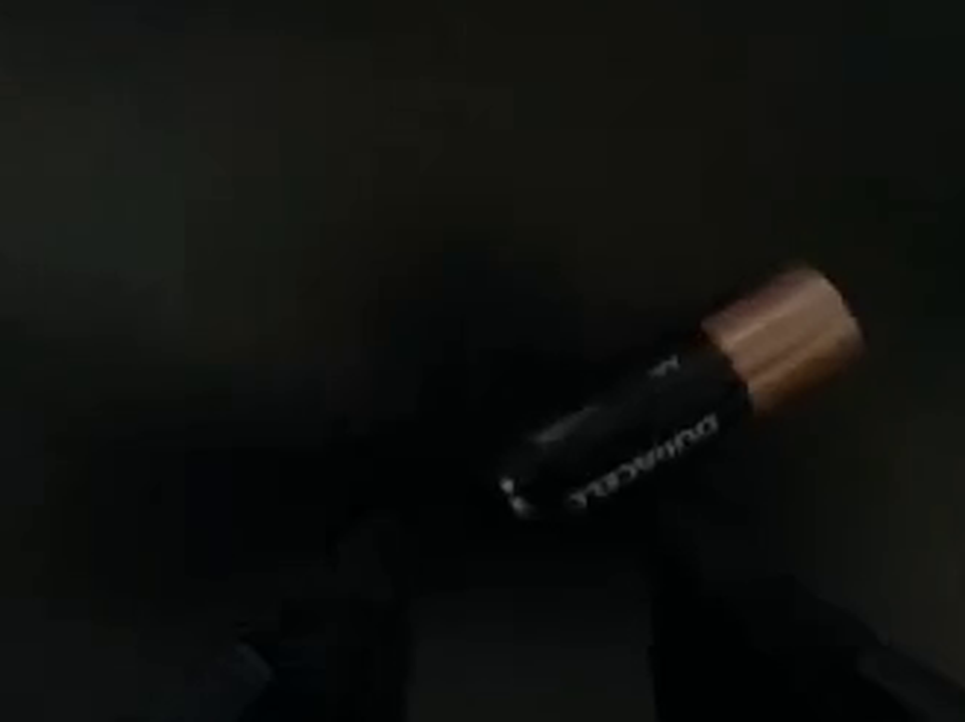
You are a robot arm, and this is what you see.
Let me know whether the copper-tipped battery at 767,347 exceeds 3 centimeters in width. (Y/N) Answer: N.
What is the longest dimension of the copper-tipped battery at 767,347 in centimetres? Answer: The object referred to as the copper-tipped battery at 767,347 is roughly 5.6 centimeters long.
